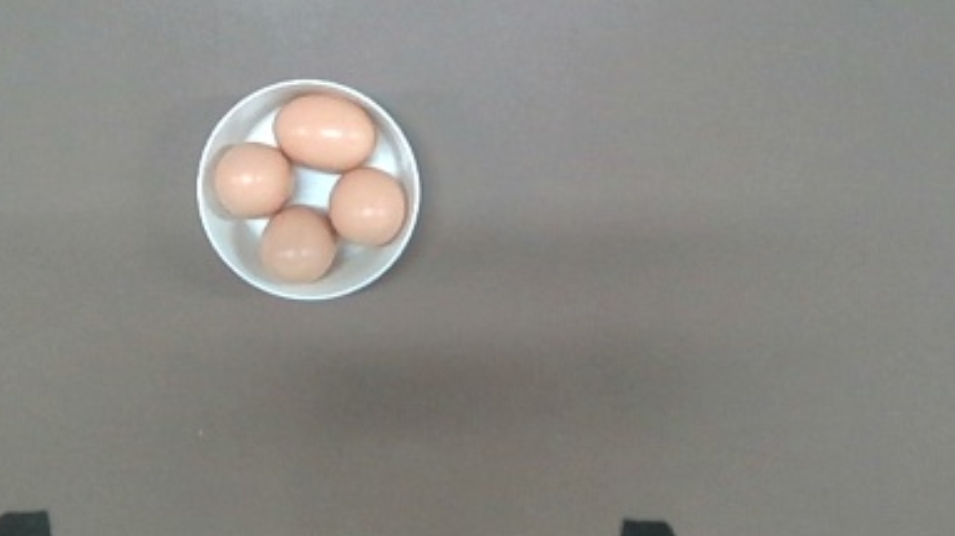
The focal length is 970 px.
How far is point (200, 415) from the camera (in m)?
0.581
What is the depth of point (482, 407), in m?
0.577
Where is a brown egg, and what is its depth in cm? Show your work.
Location: (297, 238)
Endpoints: (297, 205), (297, 282)
Apparent size = 282 - 205 = 77 px
Physical size ≈ 4.2 cm
Distance = focal length * physical size / apparent size = 970 * 4.2 / 77 = 52.9 cm
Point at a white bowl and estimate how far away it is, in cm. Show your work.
Location: (248, 123)
Endpoints: (198, 190), (417, 190)
Apparent size = 417 - 198 = 219 px
Physical size ≈ 12.0 cm
Distance = focal length * physical size / apparent size = 970 * 12.0 / 219 = 53.2 cm
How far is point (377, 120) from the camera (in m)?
0.537
